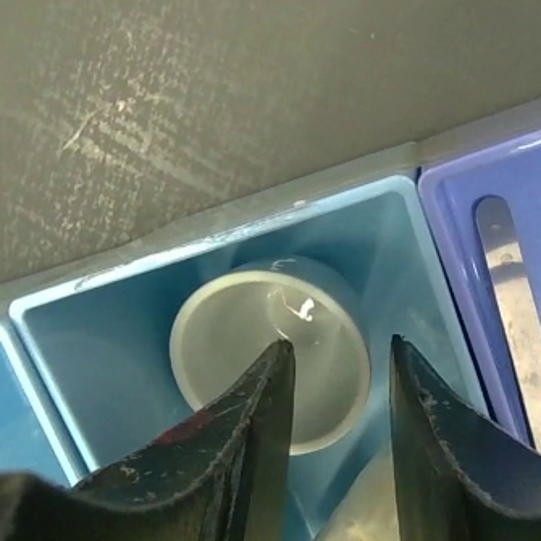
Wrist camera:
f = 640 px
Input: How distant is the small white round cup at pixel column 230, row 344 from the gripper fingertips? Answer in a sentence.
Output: That's about 1.1 inches.
